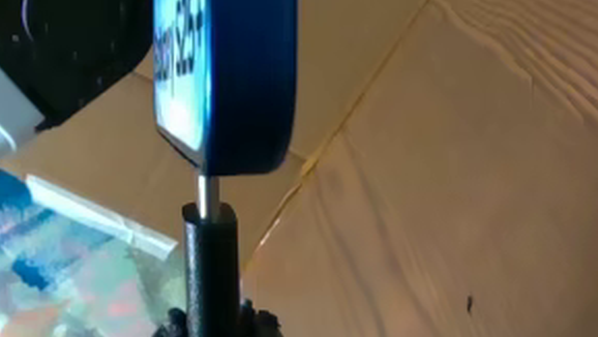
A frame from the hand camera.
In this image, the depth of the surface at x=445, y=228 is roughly 58.3 cm.
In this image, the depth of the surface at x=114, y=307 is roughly 108.3 cm.
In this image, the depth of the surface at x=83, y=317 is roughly 108.3 cm.
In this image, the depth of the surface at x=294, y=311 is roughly 76.8 cm.
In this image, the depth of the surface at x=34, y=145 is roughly 89.4 cm.
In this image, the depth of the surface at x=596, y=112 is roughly 49.0 cm.
